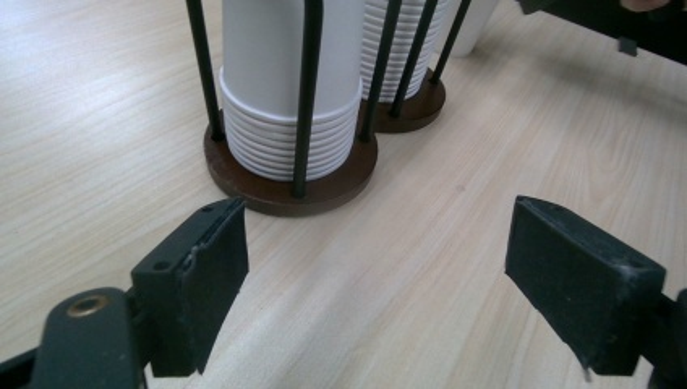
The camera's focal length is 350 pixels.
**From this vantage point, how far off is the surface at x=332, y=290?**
17.0 cm

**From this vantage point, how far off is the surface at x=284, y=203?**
18.6 cm

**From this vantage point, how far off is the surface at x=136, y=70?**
26.0 cm

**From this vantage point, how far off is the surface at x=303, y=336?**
15.4 cm

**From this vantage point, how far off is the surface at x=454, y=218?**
21.3 cm

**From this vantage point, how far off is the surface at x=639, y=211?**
24.4 cm

